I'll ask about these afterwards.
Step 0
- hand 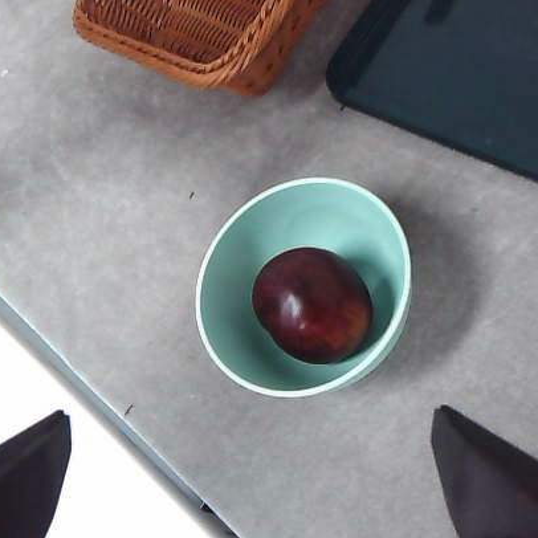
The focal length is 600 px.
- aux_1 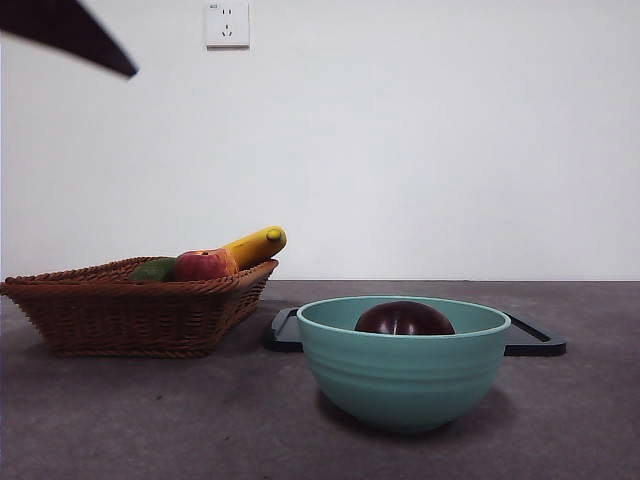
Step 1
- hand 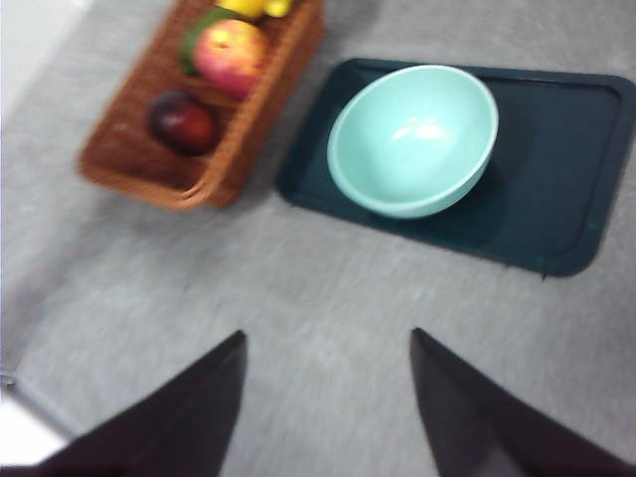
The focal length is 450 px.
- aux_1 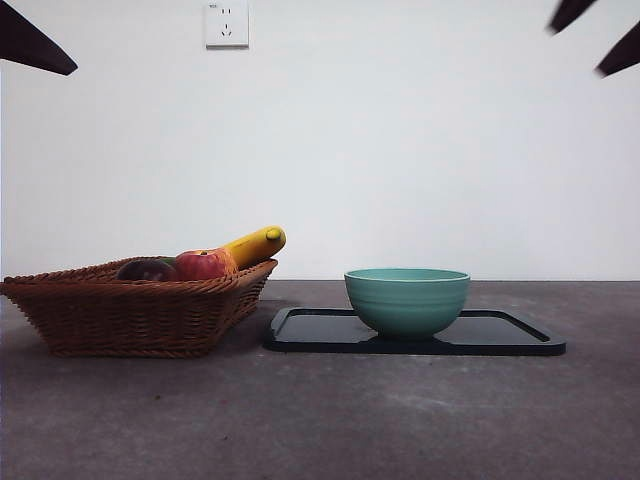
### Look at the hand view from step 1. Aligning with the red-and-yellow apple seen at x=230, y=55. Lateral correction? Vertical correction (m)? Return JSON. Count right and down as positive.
{"right_m": -0.09, "down_m": -0.08}

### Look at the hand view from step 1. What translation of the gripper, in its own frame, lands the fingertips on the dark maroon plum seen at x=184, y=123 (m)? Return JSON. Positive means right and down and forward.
{"right_m": -0.14, "down_m": -0.02, "forward_m": 0.34}

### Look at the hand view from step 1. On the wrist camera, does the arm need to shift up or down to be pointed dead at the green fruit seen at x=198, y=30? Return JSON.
{"estimate": "up"}

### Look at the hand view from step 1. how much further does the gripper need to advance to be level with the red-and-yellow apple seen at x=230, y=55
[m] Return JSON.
{"estimate_m": 0.36}

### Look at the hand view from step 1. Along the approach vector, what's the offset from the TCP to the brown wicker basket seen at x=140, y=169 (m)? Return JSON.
{"estimate_m": 0.39}

